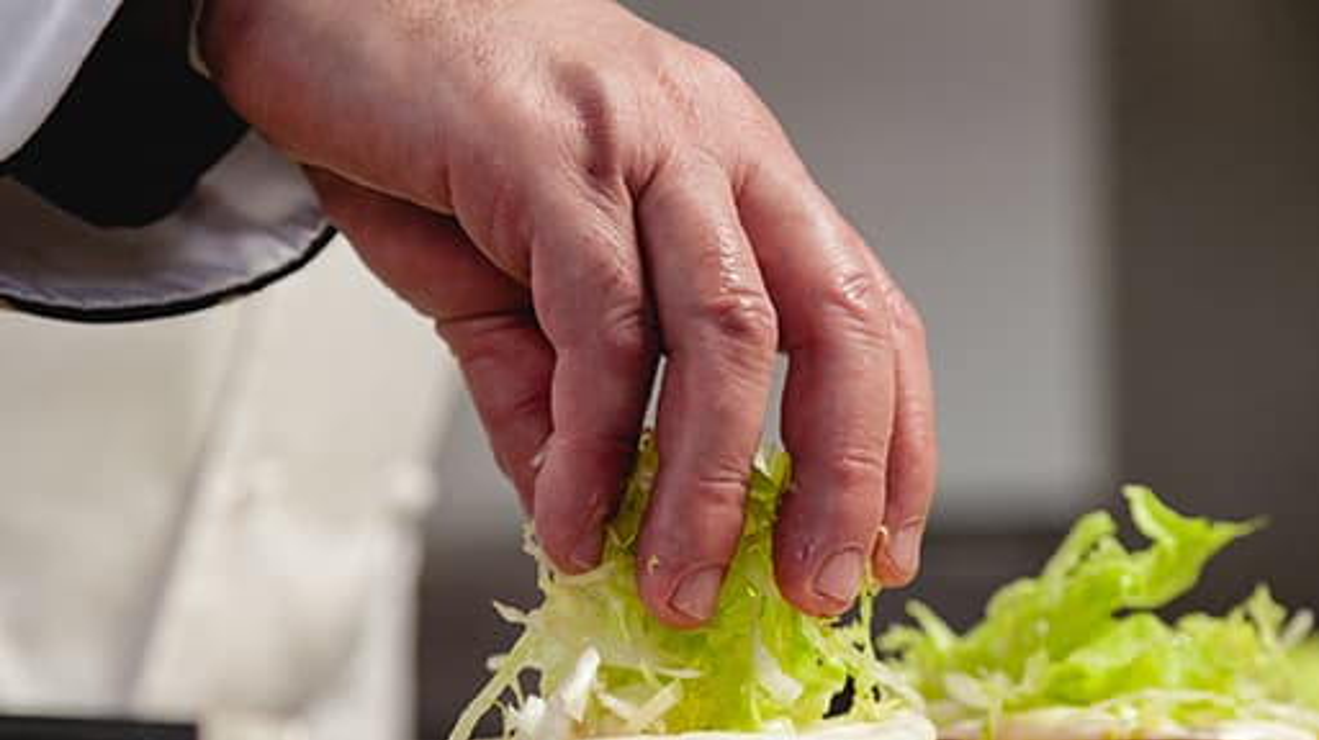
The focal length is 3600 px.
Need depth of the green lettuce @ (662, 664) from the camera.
about 77.2 centimetres

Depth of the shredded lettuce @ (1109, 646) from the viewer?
about 88.2 centimetres

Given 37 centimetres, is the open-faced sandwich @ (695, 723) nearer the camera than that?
no

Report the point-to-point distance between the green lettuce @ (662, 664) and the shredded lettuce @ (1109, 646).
about 15.2 centimetres

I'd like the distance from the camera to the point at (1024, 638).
about 89.3 centimetres

